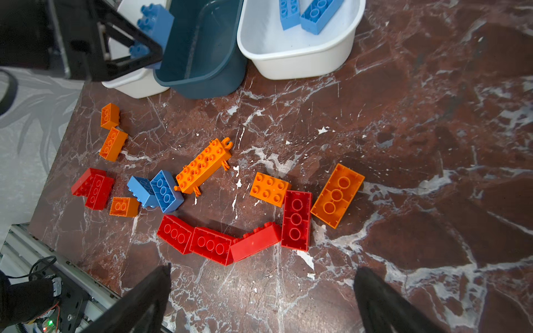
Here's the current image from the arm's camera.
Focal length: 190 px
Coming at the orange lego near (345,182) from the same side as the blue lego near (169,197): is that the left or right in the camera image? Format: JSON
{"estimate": "left"}
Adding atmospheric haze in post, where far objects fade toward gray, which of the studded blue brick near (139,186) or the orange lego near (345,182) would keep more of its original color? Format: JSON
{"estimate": "the orange lego"}
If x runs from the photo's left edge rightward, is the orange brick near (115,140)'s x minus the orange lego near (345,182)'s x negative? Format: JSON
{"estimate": "yes"}
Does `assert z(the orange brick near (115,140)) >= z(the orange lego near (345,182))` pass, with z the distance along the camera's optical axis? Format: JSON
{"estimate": "yes"}
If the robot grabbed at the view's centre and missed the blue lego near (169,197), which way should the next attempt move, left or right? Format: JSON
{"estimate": "left"}
